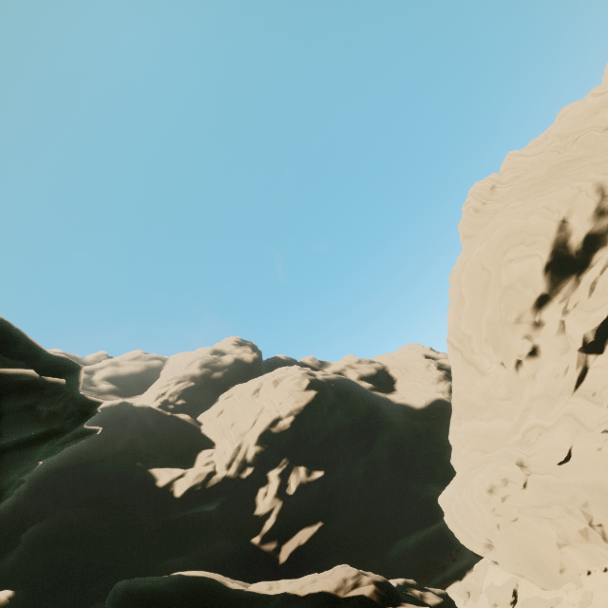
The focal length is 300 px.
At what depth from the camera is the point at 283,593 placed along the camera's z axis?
38.8 feet

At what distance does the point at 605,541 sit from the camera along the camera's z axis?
1658 centimetres

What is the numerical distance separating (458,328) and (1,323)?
3169cm

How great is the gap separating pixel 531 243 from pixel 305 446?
136ft

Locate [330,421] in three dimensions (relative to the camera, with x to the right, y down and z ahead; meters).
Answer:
(4.76, 21.40, 55.44)

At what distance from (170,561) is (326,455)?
2397cm

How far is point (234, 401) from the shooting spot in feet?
196

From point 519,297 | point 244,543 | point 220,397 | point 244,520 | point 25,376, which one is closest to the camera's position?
point 25,376

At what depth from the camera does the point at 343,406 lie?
58781mm

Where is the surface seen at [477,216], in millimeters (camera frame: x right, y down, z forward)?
(21333, -10813, 37406)

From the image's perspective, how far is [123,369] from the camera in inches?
3083

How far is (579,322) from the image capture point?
20.2 metres

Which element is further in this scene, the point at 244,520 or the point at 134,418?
the point at 134,418

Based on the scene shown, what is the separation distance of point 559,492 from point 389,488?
35.9 metres

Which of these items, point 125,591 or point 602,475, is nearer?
point 125,591

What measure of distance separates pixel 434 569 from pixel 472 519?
86.8 ft

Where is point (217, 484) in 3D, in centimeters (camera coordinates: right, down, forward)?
(-1267, 2624, 4431)

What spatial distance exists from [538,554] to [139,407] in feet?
191

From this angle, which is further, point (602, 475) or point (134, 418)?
point (134, 418)

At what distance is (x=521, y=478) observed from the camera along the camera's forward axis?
20109mm

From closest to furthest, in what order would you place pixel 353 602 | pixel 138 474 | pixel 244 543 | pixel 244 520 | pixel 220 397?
pixel 353 602 < pixel 244 543 < pixel 244 520 < pixel 138 474 < pixel 220 397

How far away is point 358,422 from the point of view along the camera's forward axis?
58.8 meters

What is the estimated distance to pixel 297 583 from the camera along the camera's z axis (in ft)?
40.9
